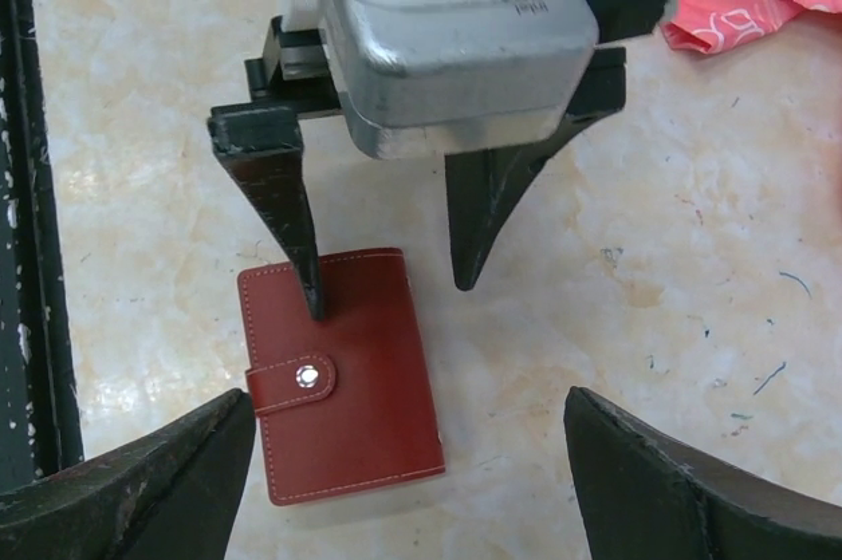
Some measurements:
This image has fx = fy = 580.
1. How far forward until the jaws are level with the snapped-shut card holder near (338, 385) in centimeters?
6.2 centimetres
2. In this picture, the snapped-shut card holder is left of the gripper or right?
left
